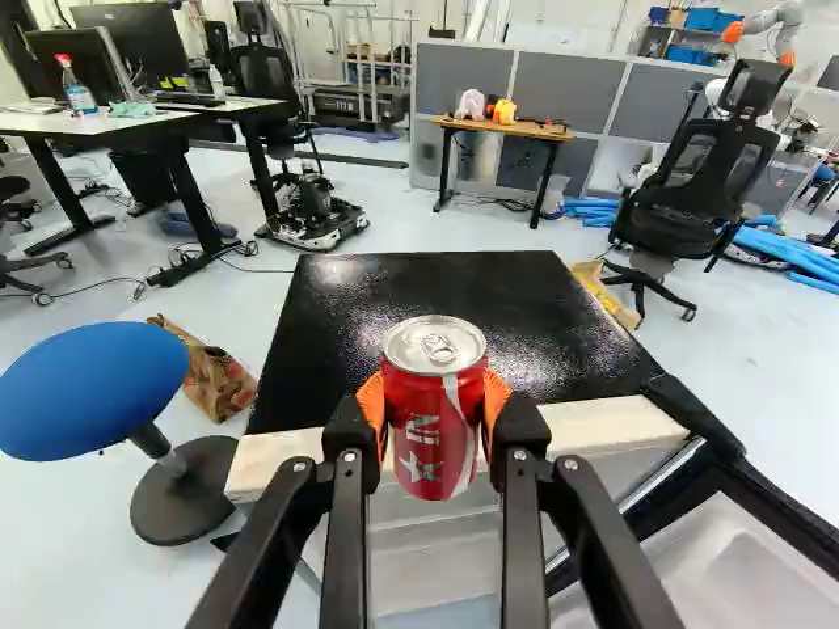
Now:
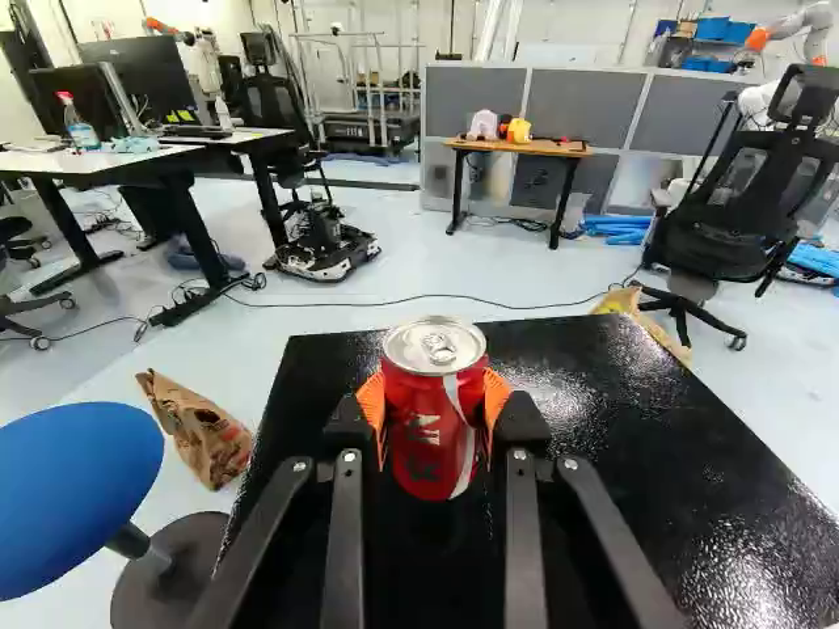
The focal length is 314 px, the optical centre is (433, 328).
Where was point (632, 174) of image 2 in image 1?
[610, 160]
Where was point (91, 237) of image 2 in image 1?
[82, 202]
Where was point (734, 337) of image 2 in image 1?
[686, 309]
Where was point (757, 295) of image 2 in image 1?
[705, 271]
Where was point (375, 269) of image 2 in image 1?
[364, 241]
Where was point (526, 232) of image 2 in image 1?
[509, 212]
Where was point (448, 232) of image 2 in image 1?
[435, 210]
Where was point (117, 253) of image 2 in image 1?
[109, 218]
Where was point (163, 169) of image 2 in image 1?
[158, 135]
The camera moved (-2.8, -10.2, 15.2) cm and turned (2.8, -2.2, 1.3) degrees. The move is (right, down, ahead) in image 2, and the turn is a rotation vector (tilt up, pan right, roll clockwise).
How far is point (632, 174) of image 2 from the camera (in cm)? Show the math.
Same point in image 1: (610, 160)
Lens distortion: small
Corrected for the turn = (610, 160) rotated by (-2.8, 2.2, -1.3) degrees = (618, 172)
Parallax in x = 618 - 632 = -14 px
Pixels from centre = 618 - 433 = 185 px
Depth = (focal length * move right - pixels from centre * move ahead) / parallax = (314 * (-2.8) - 185 * 15.2) / (-14) = (-879.2 - 2812) / (-14) = -3691.2 / (-14) = 263.7 cm
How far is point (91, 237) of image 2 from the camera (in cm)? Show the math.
Same point in image 1: (82, 202)
Lens distortion: too large to triangulate
Depth by eye ~ 250.8 cm
